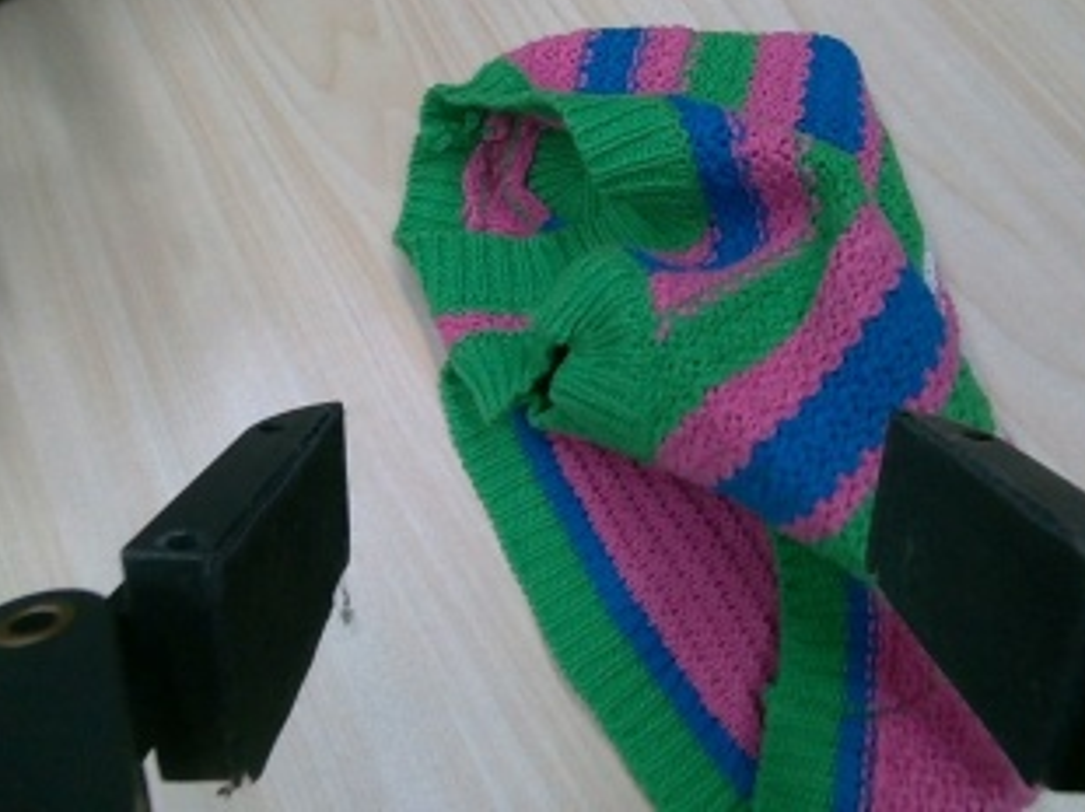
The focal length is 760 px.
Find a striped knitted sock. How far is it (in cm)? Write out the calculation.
Position in the image: (663, 232)
Opposite edges: (498, 527), (958, 357)
Apparent size = √((958 - 498)² + (527 - 357)²) = 490 px
True size ≈ 11.3 cm
Distance from the camera = focal length × true size / apparent size = 760 × 11.3 / 490 = 17.5 cm
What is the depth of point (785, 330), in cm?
15.0
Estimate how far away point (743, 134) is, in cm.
16.0
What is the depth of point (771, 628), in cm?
18.1
